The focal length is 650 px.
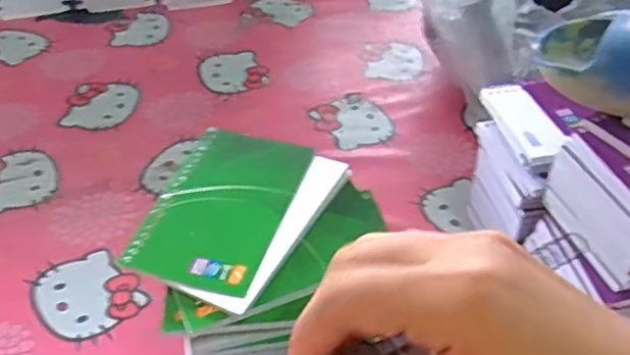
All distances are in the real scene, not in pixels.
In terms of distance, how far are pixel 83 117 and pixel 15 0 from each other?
0.24 metres

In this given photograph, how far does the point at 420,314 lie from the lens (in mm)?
187

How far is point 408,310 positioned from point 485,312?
0.072 feet

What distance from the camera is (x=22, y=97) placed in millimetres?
677

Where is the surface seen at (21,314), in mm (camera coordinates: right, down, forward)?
(-217, 101, 480)

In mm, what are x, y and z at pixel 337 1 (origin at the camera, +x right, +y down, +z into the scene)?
(30, -229, 847)

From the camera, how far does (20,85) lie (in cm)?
69.6

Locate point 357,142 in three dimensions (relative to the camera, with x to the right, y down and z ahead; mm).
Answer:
(41, -34, 631)

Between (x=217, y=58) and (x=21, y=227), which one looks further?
(x=217, y=58)

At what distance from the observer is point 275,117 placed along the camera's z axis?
0.67 meters

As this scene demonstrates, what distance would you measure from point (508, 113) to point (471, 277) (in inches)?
12.29

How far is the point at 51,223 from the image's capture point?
1.793 feet

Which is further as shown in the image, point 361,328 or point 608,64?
point 608,64

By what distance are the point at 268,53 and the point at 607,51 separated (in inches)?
17.27

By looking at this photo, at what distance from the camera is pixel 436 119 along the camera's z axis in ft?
2.15

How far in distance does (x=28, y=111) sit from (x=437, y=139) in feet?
1.35

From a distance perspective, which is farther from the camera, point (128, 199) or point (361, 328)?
point (128, 199)

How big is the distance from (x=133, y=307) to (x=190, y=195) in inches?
5.07

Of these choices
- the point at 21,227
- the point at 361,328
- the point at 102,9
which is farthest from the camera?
the point at 102,9

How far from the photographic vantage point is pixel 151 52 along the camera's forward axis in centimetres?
74.9

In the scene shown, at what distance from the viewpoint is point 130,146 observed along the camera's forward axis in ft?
2.05

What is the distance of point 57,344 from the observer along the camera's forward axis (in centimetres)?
46.0

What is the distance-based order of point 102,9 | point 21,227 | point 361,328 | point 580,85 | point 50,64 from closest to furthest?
point 361,328, point 580,85, point 21,227, point 50,64, point 102,9
